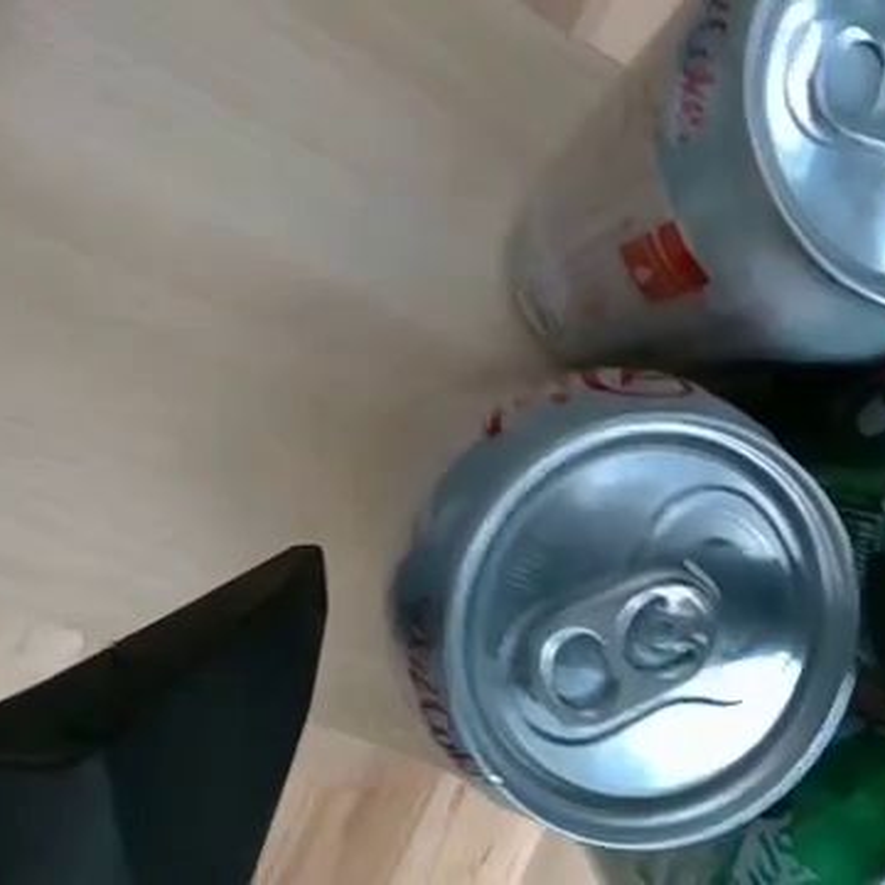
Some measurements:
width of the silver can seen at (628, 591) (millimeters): 61
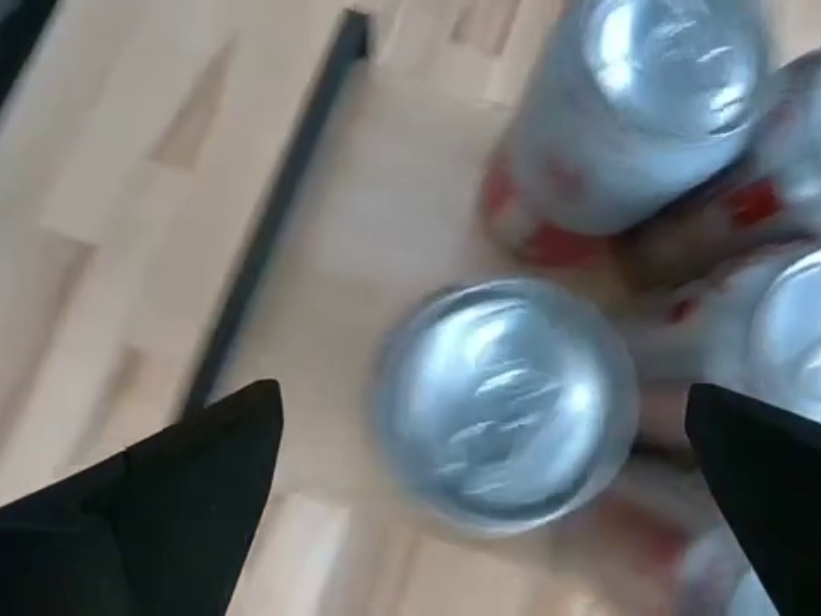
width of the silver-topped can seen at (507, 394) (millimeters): 61
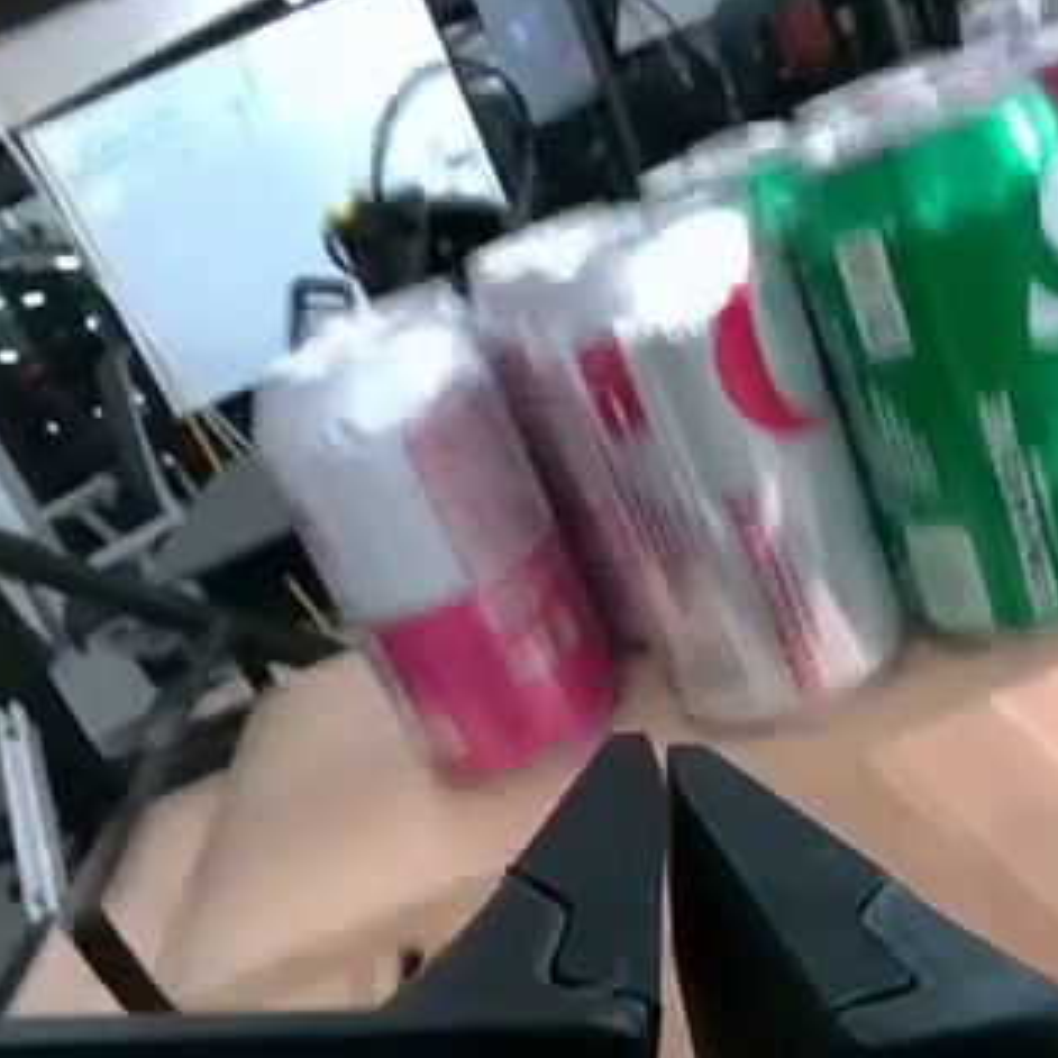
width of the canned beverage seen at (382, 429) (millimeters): 61
